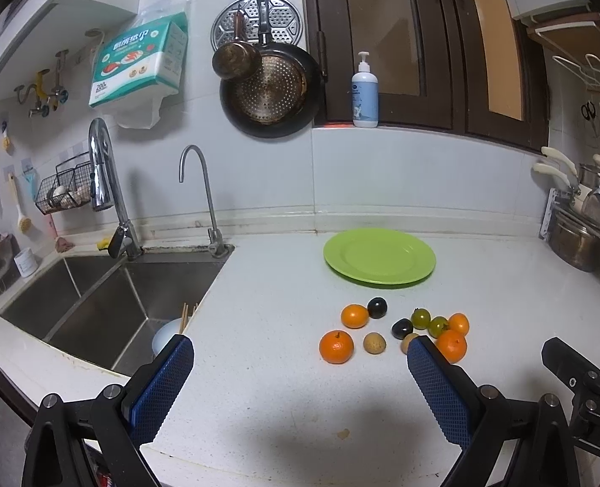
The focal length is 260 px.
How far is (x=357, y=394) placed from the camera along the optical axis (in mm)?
234

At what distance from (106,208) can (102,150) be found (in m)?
0.119

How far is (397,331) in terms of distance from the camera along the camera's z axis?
29.3 cm

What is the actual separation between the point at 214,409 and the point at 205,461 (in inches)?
2.50

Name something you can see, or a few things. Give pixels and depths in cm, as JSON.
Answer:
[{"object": "empty green plate", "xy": [380, 258], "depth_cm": 48.2}, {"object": "steel sink", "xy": [92, 298], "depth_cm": 46.2}]

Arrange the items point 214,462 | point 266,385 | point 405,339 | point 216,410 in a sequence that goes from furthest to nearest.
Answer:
point 405,339, point 266,385, point 216,410, point 214,462

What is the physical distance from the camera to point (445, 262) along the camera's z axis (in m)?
0.462

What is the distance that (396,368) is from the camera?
0.851ft

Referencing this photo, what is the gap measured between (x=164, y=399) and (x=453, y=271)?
1.622ft

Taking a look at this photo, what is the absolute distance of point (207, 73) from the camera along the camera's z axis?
18.85 inches

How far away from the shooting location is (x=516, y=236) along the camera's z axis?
558 millimetres

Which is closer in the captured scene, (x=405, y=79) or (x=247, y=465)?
(x=247, y=465)

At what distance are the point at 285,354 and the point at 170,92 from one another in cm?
56.5

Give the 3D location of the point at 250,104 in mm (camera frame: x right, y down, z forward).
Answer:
(-102, -291, 476)

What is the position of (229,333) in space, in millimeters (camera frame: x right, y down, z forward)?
(-97, 122, 329)

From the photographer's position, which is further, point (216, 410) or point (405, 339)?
point (405, 339)

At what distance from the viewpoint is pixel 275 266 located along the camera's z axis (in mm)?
489

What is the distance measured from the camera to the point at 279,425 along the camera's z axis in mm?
206
